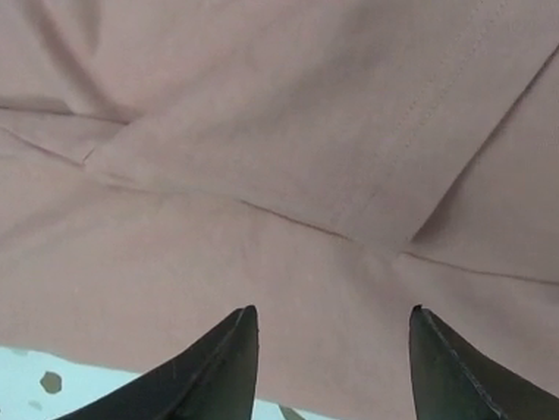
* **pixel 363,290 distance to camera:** 0.22m
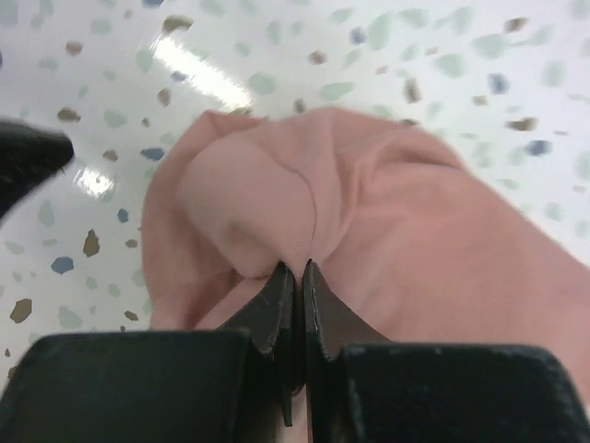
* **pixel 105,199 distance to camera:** 0.25m
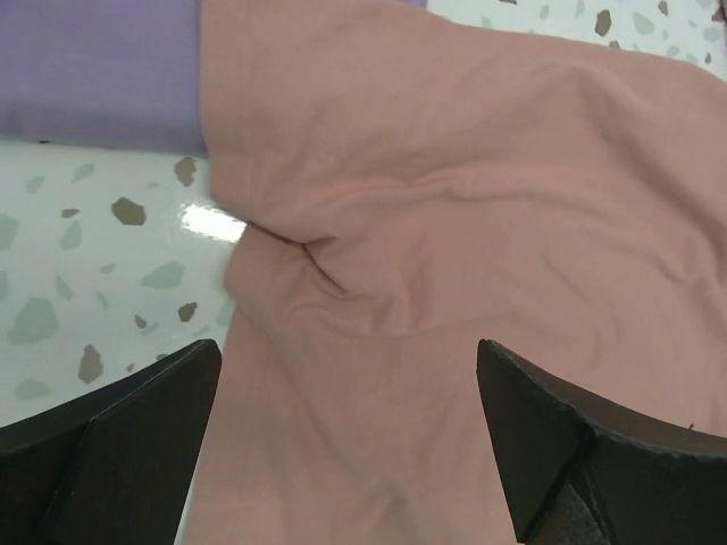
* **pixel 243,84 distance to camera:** 0.23m
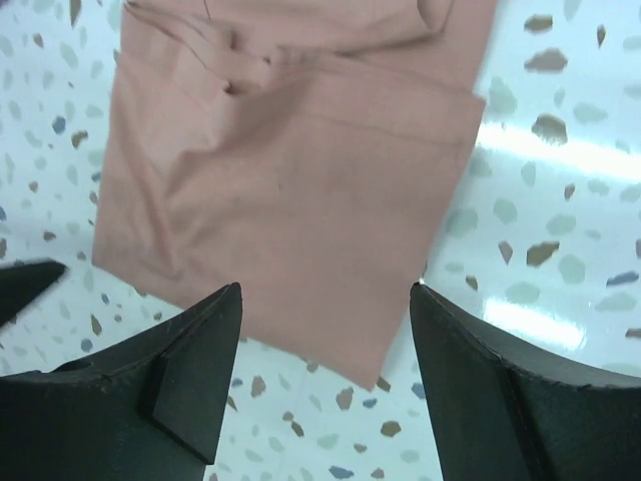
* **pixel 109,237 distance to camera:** 0.32m
